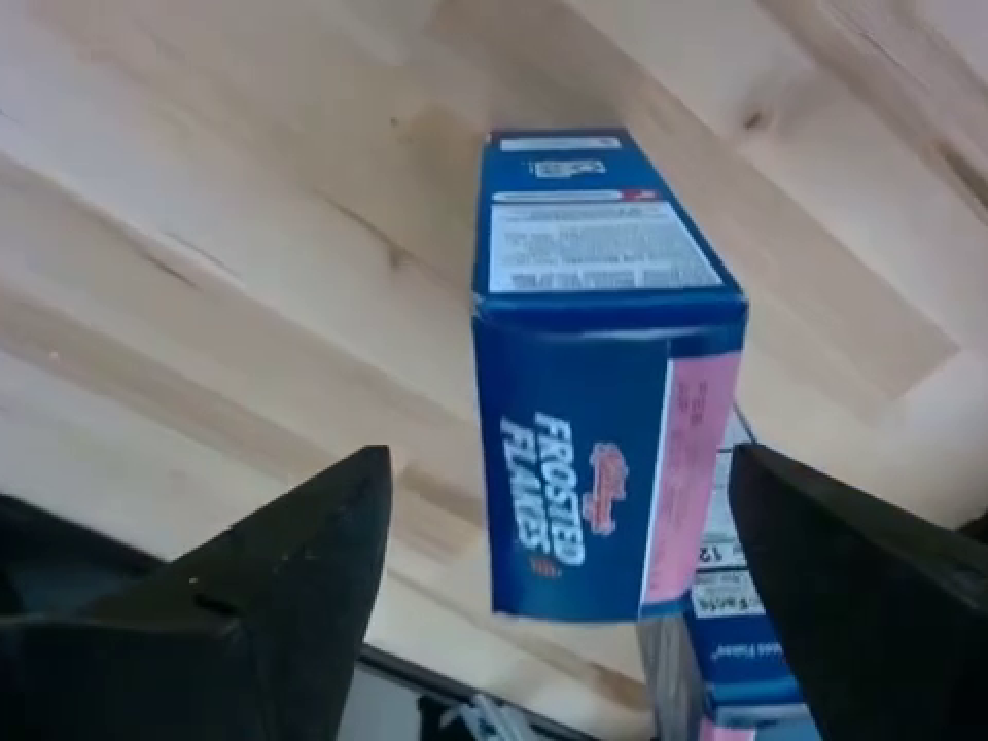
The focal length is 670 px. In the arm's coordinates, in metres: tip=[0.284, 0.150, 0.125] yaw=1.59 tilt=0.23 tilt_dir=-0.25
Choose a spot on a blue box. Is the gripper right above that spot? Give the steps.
Blue box: at (604, 381)
Going straight down, the gripper lands at: (580, 462)
Offset right in the image ≈ 0.003 m
Offset up in the image ≈ 0.016 m
Image right, in the arm's axes = (cos(yaw), sin(yaw)) = (cos(1.59), sin(1.59)) = (-0.019, 1.000)
Image up, in the arm's axes = (-sin(yaw), cos(yaw)) = (-1.000, -0.019)
Move = offset right × image right + offset up × image up = 0.003 × (-0.019, 1.000) + 0.016 × (-1.000, -0.019) = (-0.016, 0.003) m
New position = tip + move = (0.284, 0.150) + (-0.016, 0.003) = (0.268, 0.153) m
Length of the move = √((-0.016)² + 0.003²) = 0.016 m
Lined up (within 0.02 m)? 0.016 < 0.02, so yes
